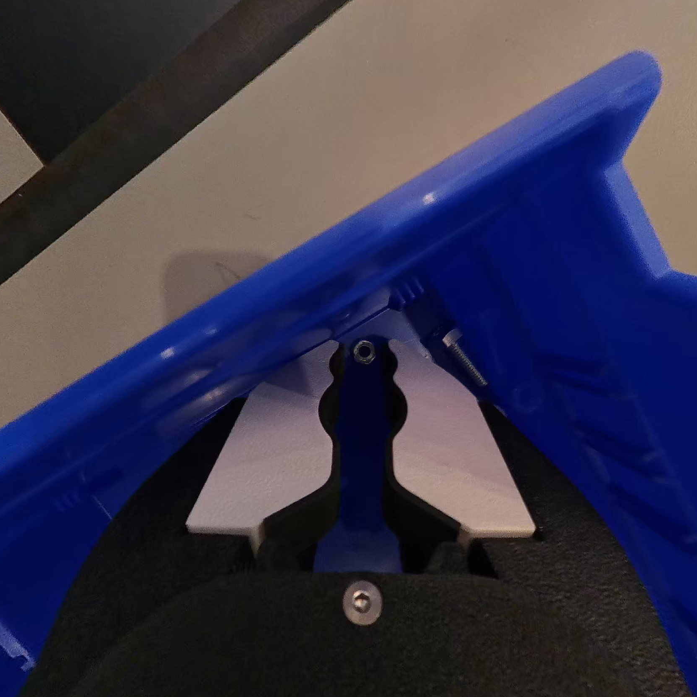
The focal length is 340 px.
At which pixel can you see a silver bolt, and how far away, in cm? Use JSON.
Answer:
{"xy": [464, 359], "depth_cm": 13.7}

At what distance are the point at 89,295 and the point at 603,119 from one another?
18.2 cm

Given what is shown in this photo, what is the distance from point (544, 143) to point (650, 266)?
0.028 meters

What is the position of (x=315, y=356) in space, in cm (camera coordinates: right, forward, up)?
(-1.1, 11.4, -0.3)

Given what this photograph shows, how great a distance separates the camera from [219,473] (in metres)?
0.073

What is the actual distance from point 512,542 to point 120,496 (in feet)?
0.565

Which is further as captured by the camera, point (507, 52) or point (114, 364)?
point (507, 52)

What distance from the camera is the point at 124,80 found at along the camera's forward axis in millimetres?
145

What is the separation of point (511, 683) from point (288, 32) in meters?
0.197

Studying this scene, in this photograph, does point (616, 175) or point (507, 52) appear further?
point (507, 52)

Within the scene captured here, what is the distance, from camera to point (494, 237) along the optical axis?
84 millimetres

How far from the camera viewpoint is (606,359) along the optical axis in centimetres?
7.0

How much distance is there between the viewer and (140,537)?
0.061 m

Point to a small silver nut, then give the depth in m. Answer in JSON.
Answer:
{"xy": [363, 351], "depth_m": 0.147}

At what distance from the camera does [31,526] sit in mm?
132

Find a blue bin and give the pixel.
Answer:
(464, 224)

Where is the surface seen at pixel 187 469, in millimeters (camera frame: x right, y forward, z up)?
(-35, 74, -27)

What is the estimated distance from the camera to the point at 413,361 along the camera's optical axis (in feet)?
0.365

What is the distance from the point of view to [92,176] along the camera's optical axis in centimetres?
15.0

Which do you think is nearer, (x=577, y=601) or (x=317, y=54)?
(x=577, y=601)
